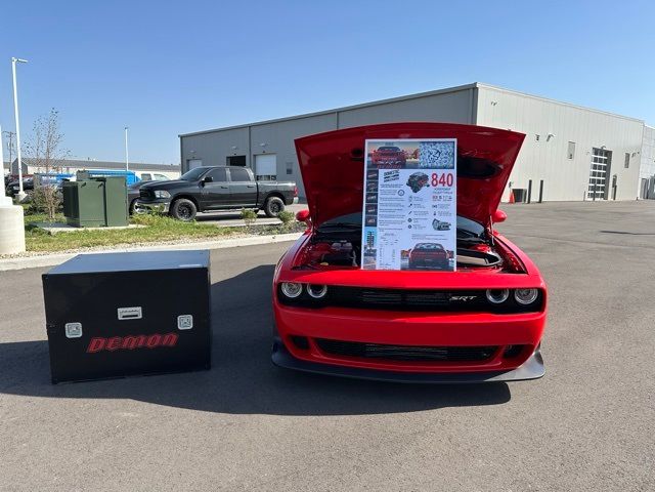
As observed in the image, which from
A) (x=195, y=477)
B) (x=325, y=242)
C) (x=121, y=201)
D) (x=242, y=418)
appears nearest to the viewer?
(x=195, y=477)

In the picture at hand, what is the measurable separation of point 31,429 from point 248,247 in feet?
23.1

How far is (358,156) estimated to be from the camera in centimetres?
370

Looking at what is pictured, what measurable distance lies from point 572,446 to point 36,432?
3111 mm

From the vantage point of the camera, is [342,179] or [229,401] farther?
[342,179]

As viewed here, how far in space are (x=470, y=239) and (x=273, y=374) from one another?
6.74ft

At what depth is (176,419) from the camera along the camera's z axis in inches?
114

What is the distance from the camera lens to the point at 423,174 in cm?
366

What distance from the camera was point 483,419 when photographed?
291cm

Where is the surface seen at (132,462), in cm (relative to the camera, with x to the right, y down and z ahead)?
(-103, 114, 245)

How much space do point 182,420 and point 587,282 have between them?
6.13m

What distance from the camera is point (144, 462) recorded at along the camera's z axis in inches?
96.3

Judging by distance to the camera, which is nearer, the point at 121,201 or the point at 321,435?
the point at 321,435

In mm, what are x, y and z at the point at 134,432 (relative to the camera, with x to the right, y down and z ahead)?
(-1146, 1103, 2748)

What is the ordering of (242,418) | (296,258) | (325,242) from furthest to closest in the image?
(325,242) > (296,258) > (242,418)

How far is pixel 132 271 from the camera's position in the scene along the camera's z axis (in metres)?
3.26

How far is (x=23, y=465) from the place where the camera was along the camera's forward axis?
2404 mm

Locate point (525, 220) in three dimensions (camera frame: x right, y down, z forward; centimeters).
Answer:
(752, -95, 1756)

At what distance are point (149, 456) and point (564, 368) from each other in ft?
10.2

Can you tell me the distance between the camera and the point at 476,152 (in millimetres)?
3598

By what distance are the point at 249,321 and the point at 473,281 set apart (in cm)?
254

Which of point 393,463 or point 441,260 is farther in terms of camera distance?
point 441,260

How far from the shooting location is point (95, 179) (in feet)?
37.2
